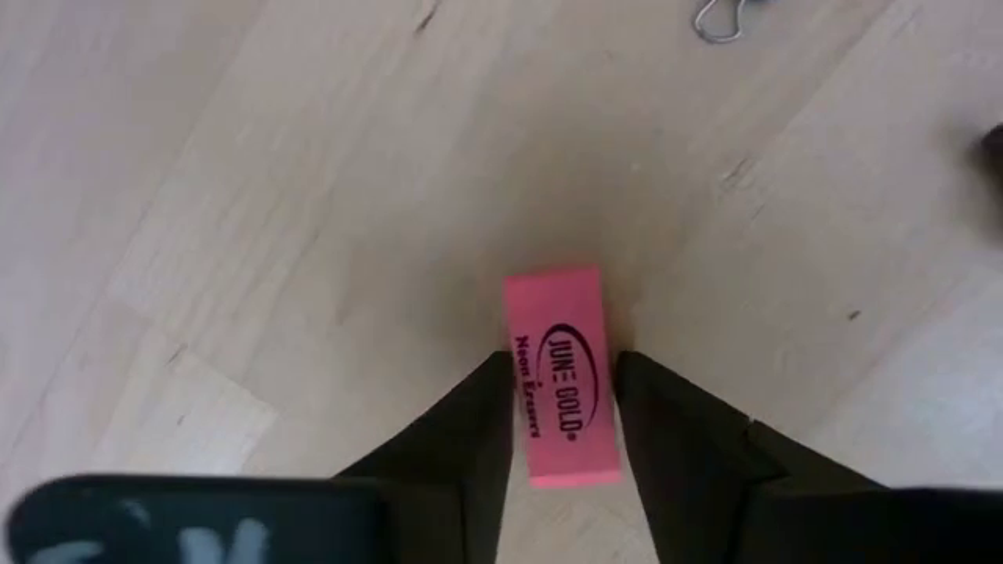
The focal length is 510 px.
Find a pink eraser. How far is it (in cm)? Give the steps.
Pixel: (560, 376)
Edges: (550, 271), (574, 484)
Size in pixels = sqrt((574 - 550)**2 + (484 - 271)**2) = 214 px
Real size ~ 4.2 cm
Depth = focal length * real size / size in pixels = 510 * 4.2 / 214 = 10.0 cm
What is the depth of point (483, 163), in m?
0.094
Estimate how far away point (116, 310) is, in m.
0.104
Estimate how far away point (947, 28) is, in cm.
8.5
